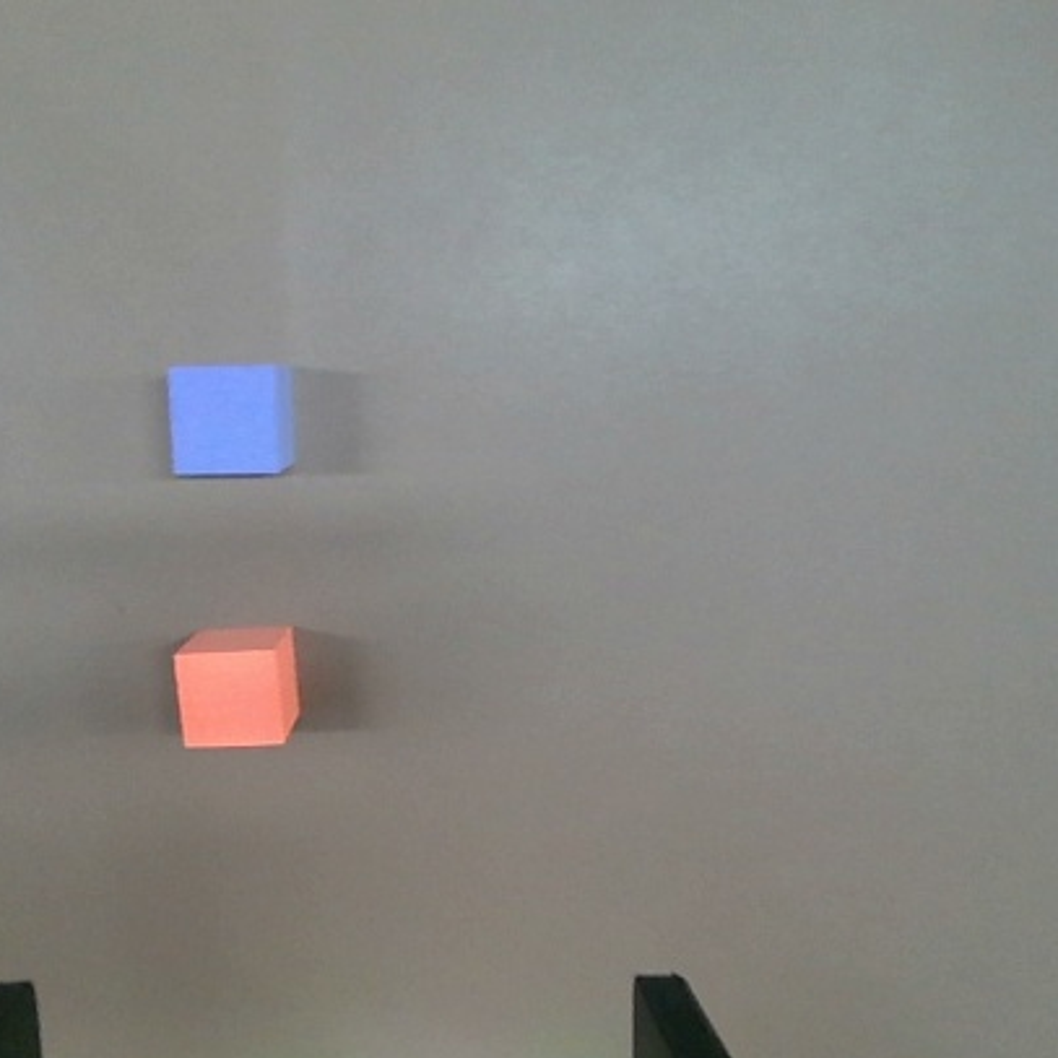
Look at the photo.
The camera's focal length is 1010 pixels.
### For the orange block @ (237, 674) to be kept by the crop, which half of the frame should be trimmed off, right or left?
Right

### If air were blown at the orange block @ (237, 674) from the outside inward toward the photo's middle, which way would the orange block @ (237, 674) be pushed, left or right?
Right

